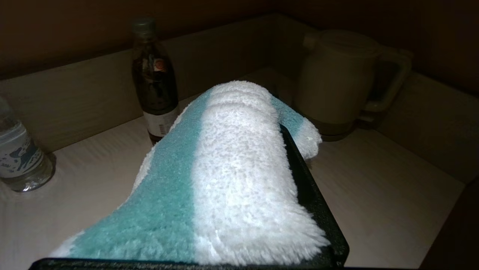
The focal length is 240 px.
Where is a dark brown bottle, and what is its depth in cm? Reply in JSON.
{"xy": [155, 80], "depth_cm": 36.1}
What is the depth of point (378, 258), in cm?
34.3
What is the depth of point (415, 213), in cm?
39.8
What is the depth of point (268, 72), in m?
0.697
